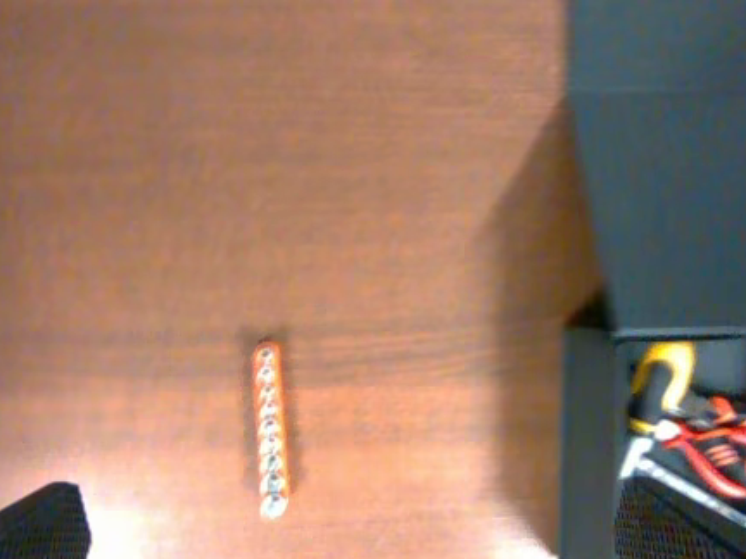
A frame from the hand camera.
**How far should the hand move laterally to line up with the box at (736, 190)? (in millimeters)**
Roughly 250 millimeters right.

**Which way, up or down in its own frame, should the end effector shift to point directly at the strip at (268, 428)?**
The gripper should go down.

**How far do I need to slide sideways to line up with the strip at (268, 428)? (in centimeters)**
I'd say 6.3 centimeters left.

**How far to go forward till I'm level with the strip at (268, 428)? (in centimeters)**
About 25.2 centimeters along the axis.

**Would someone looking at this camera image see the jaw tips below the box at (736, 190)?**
Yes.

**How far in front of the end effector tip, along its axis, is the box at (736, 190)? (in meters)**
The box at (736, 190) is 0.293 meters ahead.

